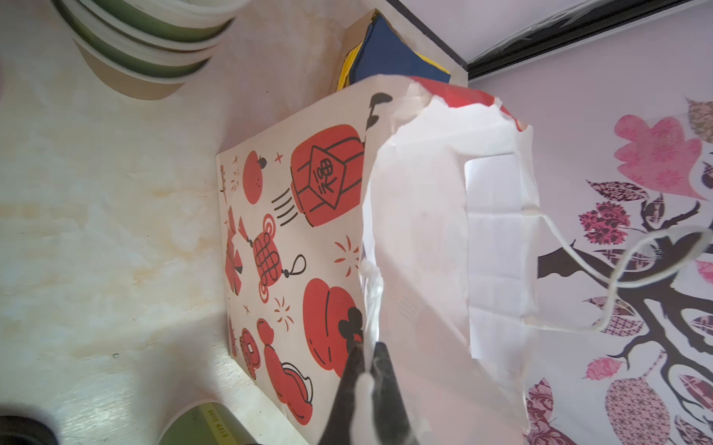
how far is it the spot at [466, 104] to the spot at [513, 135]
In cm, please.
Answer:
~6.2 centimeters.
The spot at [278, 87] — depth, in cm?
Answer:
~32.1 centimeters.
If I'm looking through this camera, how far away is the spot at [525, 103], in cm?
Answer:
~62.9 centimeters.
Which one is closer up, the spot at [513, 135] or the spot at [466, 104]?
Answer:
The spot at [466, 104].
